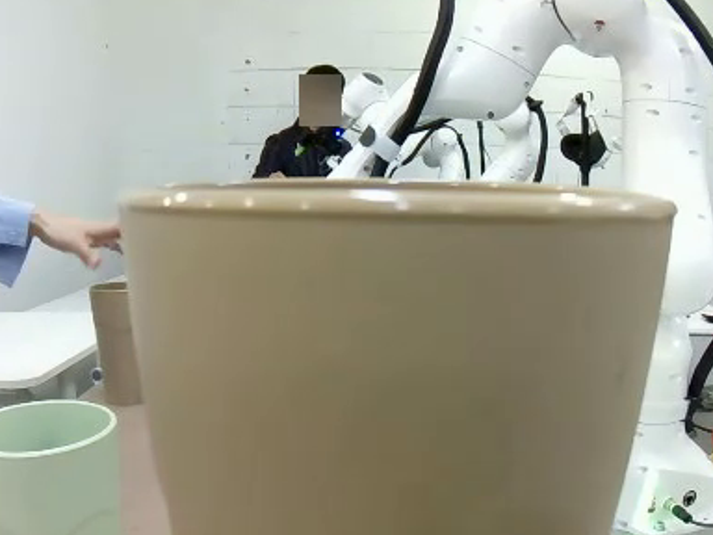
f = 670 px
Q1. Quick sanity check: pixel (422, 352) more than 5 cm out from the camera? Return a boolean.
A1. true

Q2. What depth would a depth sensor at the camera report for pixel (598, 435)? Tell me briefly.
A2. Roughly 7.4 cm.

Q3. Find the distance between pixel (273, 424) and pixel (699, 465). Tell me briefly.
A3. About 88.6 cm, straight-line.

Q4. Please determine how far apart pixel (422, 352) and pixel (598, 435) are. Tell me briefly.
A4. Straight line: 2.7 cm.

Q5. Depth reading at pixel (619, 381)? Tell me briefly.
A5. Somewhere near 7.3 cm.

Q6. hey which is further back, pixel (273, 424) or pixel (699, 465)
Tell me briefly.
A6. Pixel (699, 465).

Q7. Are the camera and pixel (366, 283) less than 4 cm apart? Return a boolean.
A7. false

